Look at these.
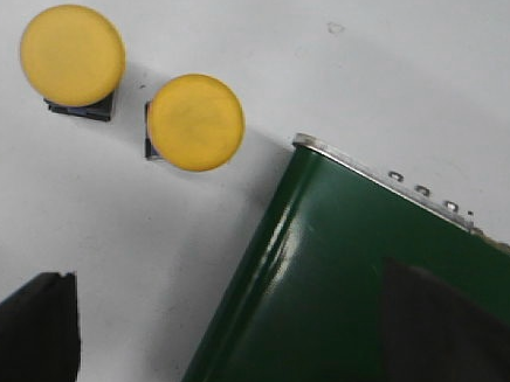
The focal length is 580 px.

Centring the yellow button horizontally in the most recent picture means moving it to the right.
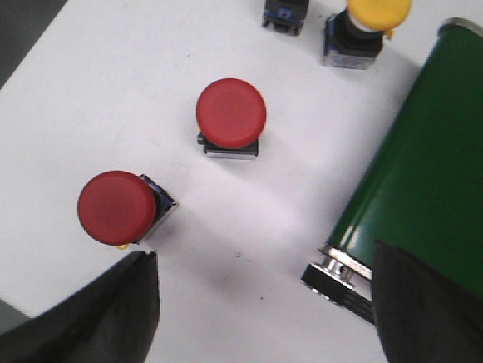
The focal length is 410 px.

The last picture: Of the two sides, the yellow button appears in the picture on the right.
